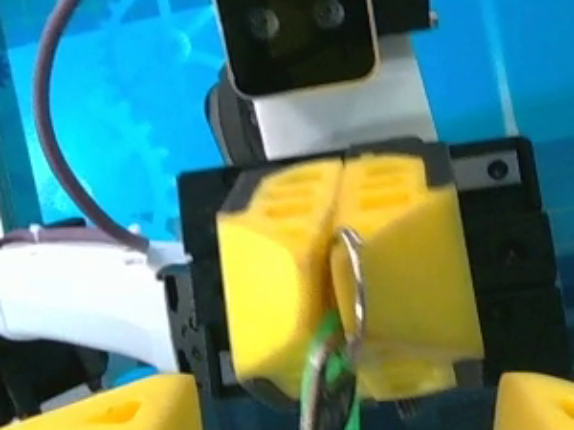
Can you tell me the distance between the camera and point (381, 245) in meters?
0.134

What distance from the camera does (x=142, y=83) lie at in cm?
75.2

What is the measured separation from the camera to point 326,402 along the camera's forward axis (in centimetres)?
13.1

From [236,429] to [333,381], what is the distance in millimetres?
693

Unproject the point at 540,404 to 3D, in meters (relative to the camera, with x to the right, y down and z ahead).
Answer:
(0.027, 0.020, 0.080)

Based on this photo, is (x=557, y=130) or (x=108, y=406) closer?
(x=108, y=406)

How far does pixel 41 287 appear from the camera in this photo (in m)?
0.444

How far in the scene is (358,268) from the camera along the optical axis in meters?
0.127

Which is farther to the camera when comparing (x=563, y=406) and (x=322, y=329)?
(x=322, y=329)

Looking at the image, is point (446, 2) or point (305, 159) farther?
point (446, 2)

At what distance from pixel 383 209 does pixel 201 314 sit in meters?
0.087

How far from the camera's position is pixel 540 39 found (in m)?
0.673

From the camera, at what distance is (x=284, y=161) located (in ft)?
0.727

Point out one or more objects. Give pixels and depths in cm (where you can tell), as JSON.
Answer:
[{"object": "keyring", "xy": [347, 268]}, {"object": "green key", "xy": [326, 423], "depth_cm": 13.1}]

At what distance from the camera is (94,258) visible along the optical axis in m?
0.428

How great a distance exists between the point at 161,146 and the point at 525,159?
586mm

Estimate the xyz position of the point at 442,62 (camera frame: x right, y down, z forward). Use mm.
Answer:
(148, -145, 692)

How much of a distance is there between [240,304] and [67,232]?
33.7 centimetres
